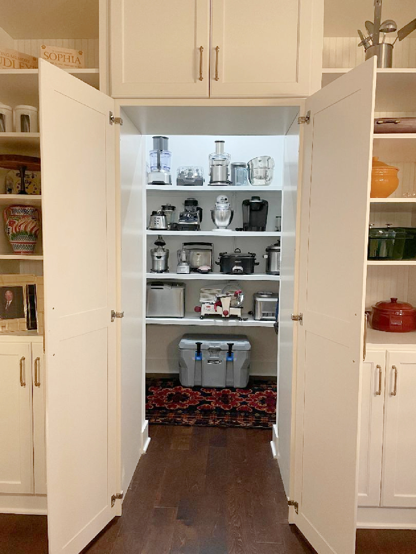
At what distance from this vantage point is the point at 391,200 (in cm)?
207

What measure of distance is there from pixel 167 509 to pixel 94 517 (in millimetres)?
445

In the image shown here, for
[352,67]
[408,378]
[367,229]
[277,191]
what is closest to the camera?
[367,229]

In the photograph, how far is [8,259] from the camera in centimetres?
260

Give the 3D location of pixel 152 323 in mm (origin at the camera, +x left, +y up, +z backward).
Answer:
(537, -446, -4250)

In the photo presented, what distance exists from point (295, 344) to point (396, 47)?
69.5 inches

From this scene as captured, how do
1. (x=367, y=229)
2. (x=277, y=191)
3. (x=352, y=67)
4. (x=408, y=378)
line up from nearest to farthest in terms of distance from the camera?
(x=367, y=229) < (x=408, y=378) < (x=352, y=67) < (x=277, y=191)

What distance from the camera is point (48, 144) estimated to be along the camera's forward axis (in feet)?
5.61

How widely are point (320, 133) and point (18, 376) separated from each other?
74.3 inches

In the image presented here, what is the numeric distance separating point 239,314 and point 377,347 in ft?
7.11

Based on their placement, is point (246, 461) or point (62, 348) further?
point (246, 461)

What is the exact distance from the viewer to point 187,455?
298 centimetres

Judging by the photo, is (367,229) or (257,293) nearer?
(367,229)

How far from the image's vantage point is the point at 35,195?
234cm

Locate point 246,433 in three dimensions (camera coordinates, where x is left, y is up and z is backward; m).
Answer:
(-0.29, -1.18, -3.33)

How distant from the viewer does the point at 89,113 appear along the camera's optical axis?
1955 millimetres

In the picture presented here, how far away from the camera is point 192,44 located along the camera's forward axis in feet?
6.76

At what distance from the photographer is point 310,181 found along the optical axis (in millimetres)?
2105

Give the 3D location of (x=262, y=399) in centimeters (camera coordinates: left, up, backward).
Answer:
(-49, -111, -399)

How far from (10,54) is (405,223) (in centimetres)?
233

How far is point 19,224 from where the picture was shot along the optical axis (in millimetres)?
2398

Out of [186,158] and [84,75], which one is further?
[186,158]

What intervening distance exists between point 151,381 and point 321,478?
2.70 metres
